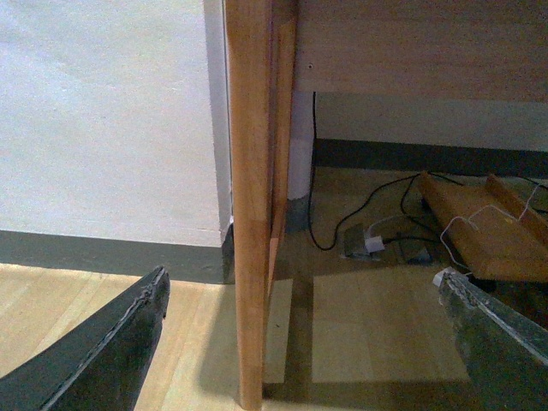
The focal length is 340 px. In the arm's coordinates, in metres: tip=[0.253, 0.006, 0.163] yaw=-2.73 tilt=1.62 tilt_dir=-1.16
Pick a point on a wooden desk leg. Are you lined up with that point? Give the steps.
Wooden desk leg: pixel (249, 215)
Where the gripper would land if it went straight down: below the picture
Error right in the picture: about -0.030 m
Error up in the picture: about 0.234 m
Picture right, in the arm's axes = (cos(yaw), sin(yaw)) = (cos(-2.73), sin(-2.73)) = (-0.916, -0.400)
Picture up, in the arm's axes = (-sin(yaw), cos(yaw)) = (0.400, -0.916)
Move = error right * picture right + error up * picture up = -0.030 * (-0.916, -0.400) + 0.234 * (0.400, -0.916) = (0.121, -0.202) m
Goal = tip + move = (0.253, 0.006) + (0.121, -0.202) = (0.374, -0.196) m
Length of the move = sqrt(0.121^2 + (-0.202)^2) = 0.235 m
Lined up (within 0.02 m)? 0.235 >= 0.02, so no
